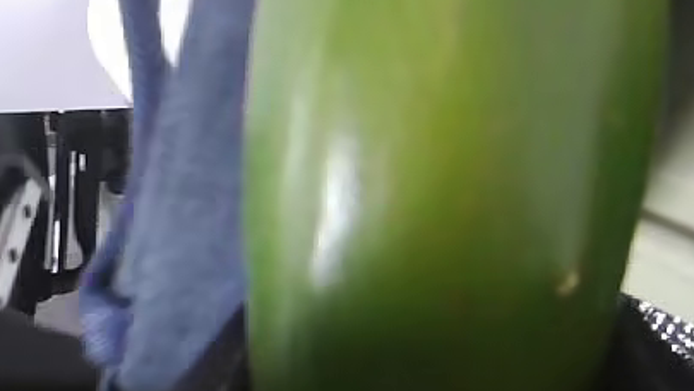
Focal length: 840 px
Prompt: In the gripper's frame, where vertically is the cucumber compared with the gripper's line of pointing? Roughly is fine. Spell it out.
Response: up: five centimetres

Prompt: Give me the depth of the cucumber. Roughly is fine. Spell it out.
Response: seven centimetres

